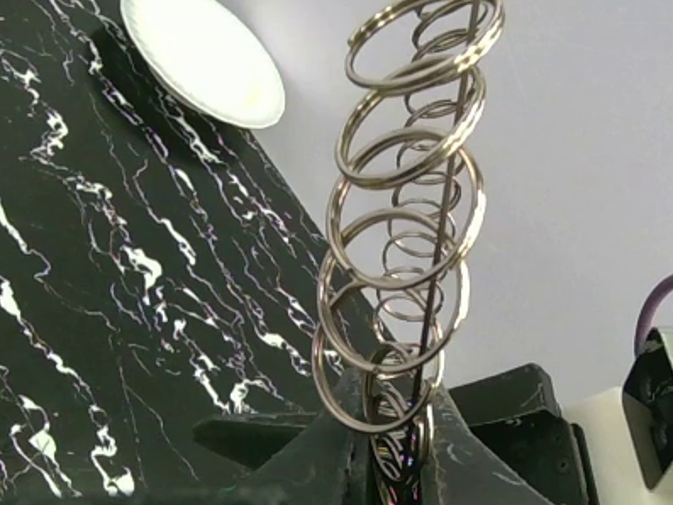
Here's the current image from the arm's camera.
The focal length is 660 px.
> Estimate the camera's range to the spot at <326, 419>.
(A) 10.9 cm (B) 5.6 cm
(A) 10.9 cm
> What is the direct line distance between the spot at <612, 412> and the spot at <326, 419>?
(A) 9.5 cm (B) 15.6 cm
(B) 15.6 cm
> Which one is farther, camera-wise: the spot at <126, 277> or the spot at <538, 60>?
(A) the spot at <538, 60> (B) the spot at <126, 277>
(A) the spot at <538, 60>
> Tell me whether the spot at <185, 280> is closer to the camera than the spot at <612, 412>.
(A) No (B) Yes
(A) No
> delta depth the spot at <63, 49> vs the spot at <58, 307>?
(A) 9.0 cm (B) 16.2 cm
(B) 16.2 cm
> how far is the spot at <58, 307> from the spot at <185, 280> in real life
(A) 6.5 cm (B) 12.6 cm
(B) 12.6 cm
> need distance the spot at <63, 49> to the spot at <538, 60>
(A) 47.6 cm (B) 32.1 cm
(A) 47.6 cm
